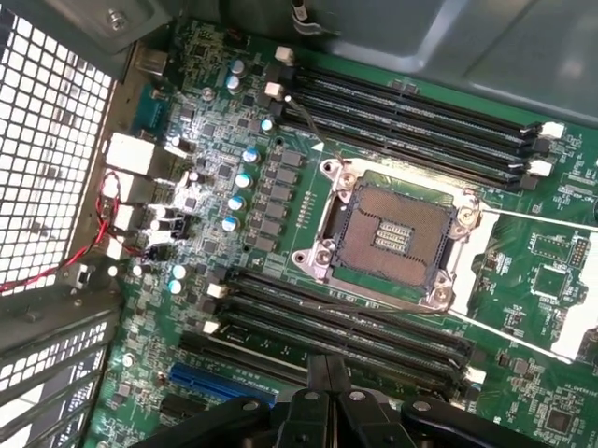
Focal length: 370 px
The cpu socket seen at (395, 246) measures 3.4 inches across.
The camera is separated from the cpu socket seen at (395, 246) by 8.4 inches.
